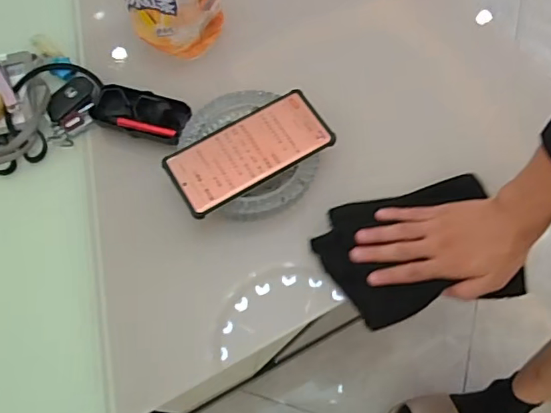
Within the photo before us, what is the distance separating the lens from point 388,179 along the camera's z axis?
4.563 feet

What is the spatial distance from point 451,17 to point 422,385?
90.9cm

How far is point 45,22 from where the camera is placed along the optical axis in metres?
0.828

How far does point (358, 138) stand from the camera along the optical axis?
1477 millimetres

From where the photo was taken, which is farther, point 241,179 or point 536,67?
point 536,67

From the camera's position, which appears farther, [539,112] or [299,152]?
[539,112]

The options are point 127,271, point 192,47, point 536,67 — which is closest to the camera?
point 127,271

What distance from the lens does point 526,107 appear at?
128.1 centimetres

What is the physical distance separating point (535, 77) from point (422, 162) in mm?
338

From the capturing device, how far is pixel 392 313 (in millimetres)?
484

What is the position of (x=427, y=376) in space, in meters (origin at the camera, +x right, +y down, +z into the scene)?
(0.272, 0.305, 0.905)

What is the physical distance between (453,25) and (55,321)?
115.5 cm

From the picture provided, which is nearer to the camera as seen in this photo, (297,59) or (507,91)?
(507,91)

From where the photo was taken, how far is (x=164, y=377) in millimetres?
489

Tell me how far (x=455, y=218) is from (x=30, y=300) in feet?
1.760

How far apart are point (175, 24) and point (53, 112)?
0.171 m

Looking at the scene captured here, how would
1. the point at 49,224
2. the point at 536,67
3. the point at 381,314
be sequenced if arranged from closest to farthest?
the point at 381,314 → the point at 49,224 → the point at 536,67

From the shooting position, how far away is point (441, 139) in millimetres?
1357

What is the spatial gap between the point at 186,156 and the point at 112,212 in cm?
10.7

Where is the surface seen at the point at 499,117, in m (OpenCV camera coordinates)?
(0.587, -0.232, 1.325)

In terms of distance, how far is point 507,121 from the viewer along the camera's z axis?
1306 millimetres

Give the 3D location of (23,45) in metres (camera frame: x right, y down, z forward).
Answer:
(-0.422, -0.270, 0.842)

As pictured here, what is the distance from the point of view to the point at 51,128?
22.56 inches
